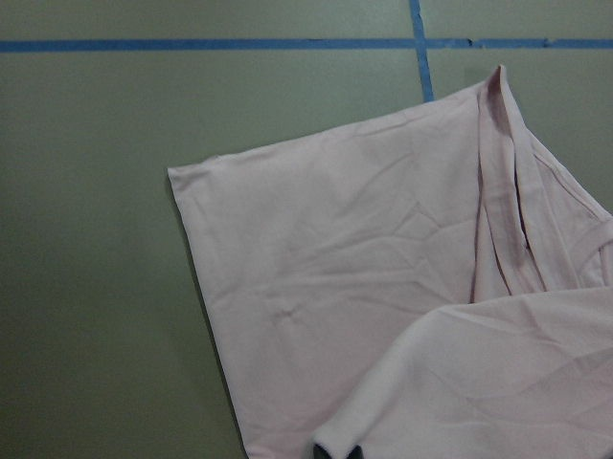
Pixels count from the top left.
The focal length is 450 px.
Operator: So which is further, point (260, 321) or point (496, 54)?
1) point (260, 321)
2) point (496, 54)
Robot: 2) point (496, 54)
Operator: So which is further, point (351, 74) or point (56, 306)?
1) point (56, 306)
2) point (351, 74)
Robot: 2) point (351, 74)
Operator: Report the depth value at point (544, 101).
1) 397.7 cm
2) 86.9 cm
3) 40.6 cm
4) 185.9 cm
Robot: 3) 40.6 cm
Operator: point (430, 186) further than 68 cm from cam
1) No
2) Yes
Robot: 1) No
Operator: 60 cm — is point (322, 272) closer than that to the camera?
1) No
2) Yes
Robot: 2) Yes
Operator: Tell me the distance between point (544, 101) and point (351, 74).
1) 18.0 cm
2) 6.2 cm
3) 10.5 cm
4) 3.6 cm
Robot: 1) 18.0 cm
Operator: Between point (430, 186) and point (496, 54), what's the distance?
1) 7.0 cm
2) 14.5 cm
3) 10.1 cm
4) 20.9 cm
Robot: 2) 14.5 cm
